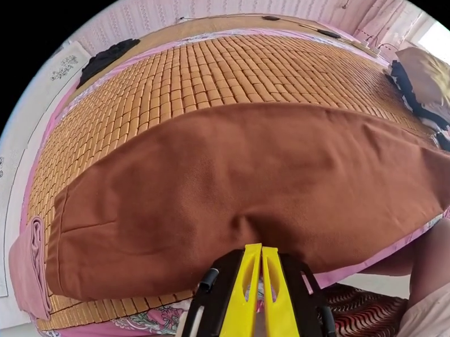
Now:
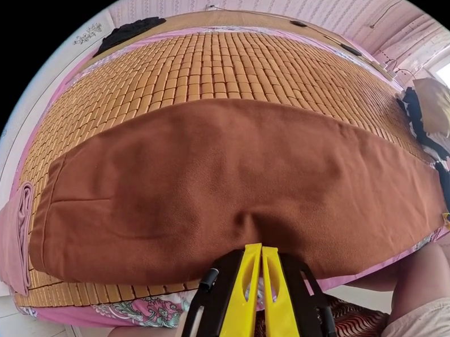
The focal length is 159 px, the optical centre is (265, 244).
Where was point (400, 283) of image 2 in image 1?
[416, 266]
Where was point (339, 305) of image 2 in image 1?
[356, 294]
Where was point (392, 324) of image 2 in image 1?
[409, 311]
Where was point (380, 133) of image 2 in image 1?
[372, 112]
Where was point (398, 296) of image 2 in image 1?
[415, 280]
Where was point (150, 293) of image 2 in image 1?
[162, 303]
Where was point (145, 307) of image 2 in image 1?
[160, 317]
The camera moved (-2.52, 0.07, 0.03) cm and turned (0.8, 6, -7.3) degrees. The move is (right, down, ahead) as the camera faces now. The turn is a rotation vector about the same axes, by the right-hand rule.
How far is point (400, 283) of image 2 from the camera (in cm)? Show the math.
Match in image 1: (416, 266)
Lens distortion: too large to triangulate
Depth by eye ≈ 38.4 cm
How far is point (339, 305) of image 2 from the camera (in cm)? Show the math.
Match in image 1: (356, 294)
Lens distortion: too large to triangulate
Depth by eye ≈ 52.5 cm
